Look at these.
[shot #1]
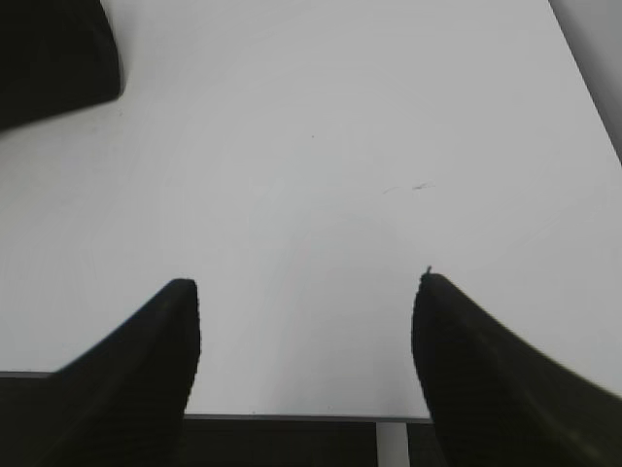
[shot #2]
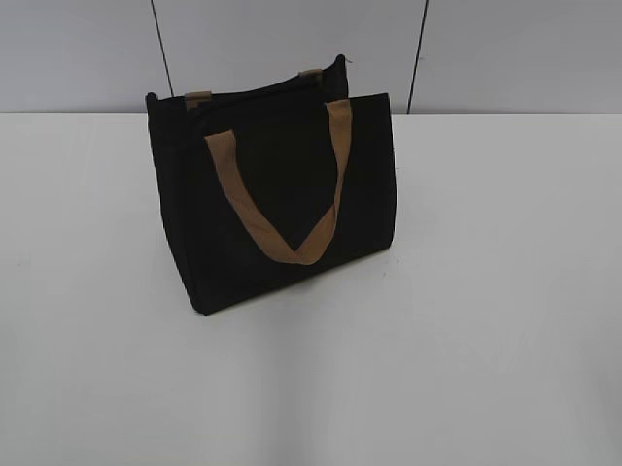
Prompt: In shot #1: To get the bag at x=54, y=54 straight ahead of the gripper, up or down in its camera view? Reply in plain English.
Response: Up, in its own frame.

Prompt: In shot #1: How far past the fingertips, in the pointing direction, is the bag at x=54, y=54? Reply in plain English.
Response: Looks like 22.5 centimetres.

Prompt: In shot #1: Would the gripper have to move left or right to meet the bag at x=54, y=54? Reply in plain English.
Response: Hmm, left.

